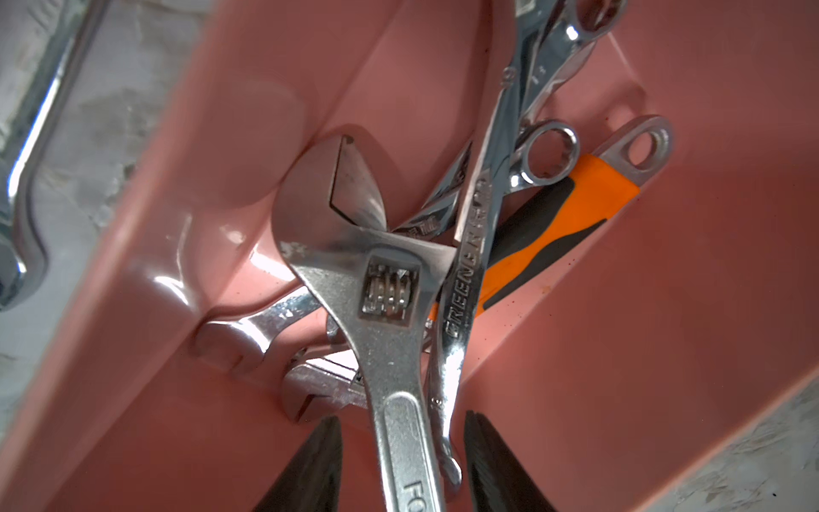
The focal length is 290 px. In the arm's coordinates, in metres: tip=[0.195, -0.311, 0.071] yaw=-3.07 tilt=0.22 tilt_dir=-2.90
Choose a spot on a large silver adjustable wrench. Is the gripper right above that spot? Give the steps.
Large silver adjustable wrench: at (390, 283)
Spot straight below the gripper: (399, 405)
Offset right in the picture ≈ 0.001 m
Offset up in the picture ≈ 0.038 m
Picture right, in the arm's axes = (cos(yaw), sin(yaw)) = (cos(-3.07), sin(-3.07)) = (-0.997, -0.072)
Picture up, in the arm's axes = (-sin(yaw), cos(yaw)) = (0.072, -0.997)
Move = offset right × picture right + offset up × picture up = 0.001 × (-0.997, -0.072) + 0.038 × (0.072, -0.997) = (0.002, -0.038) m
Target = tip + move = (0.195, -0.311) + (0.002, -0.038) = (0.197, -0.349) m
Distance to move = √(0.002² + (-0.038)²) = 0.038 m
Lined up (within 0.02 m)? 0.038 ≥ 0.02, so no
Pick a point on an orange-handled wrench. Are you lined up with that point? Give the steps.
Orange-handled wrench: at (575, 212)
Spot straight below the gripper: (399, 405)
Offset right in the picture ≈ 0.078 m
Offset up in the picture ≈ 0.056 m
Picture right, in the arm's axes = (cos(yaw), sin(yaw)) = (cos(-3.07), sin(-3.07)) = (-0.997, -0.072)
Picture up, in the arm's axes = (-sin(yaw), cos(yaw)) = (0.072, -0.997)
Move = offset right × picture right + offset up × picture up = 0.078 × (-0.997, -0.072) + 0.056 × (0.072, -0.997) = (-0.074, -0.061) m
Target = tip + move = (0.195, -0.311) + (-0.074, -0.061) = (0.121, -0.372) m
Distance to move = √((-0.074)² + (-0.061)²) = 0.096 m
Lined up (within 0.02 m)? 0.096 ≥ 0.02, so no
